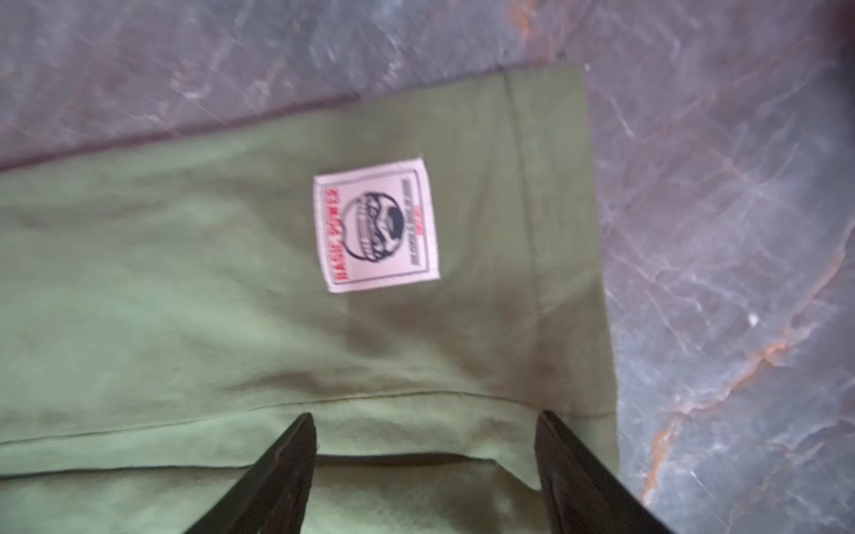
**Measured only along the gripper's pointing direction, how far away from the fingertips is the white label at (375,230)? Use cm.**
The forward distance from the fingertips along the gripper's axis to the white label at (375,230) is 4.8 centimetres.

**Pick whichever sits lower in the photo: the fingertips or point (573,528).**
Point (573,528) is lower in the photo.

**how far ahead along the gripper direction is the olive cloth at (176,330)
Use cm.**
Ignoring sideways offset, the olive cloth at (176,330) is ahead of the fingertips along the approach axis by 3.3 centimetres.

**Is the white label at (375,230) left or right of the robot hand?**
For alignment with the white label at (375,230), the direction of travel is left.

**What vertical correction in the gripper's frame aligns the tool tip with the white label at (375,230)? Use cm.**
The gripper's vertical error to the white label at (375,230), expressed in its own frame, is 4.4 centimetres up.

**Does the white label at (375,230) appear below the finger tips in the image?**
No.

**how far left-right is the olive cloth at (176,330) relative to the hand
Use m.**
Measured left/right from the fingertips, the olive cloth at (176,330) sits 0.096 metres to the left.

